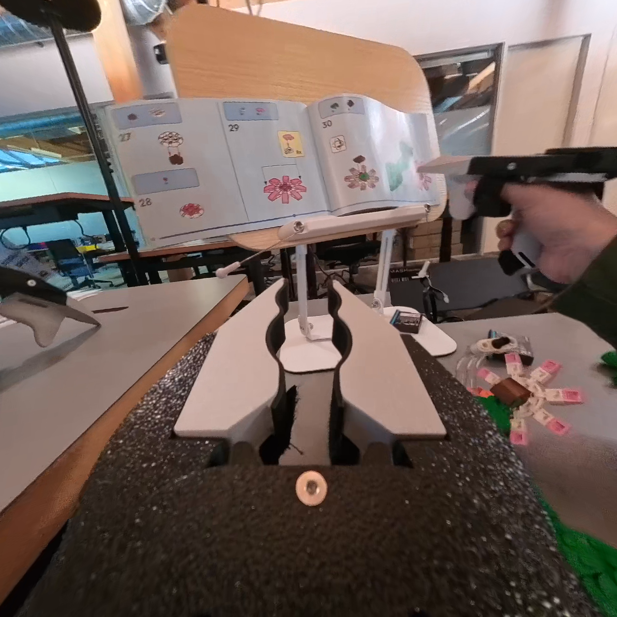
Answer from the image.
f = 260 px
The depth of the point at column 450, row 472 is 0.06 m.
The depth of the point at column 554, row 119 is 3.27 m.
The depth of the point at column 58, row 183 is 3.52 m.
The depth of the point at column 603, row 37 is 2.95 m.
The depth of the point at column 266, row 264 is 2.32 m.
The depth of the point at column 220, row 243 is 1.58 m.
